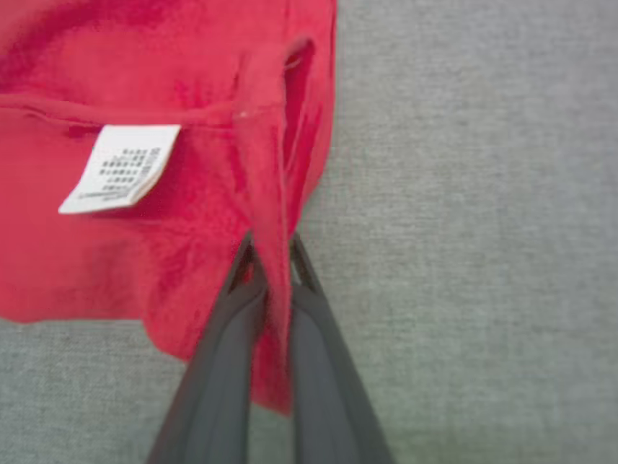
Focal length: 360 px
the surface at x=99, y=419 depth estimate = 103 mm.
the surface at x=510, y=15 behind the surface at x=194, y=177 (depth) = 26 mm.
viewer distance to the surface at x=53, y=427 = 102 mm.
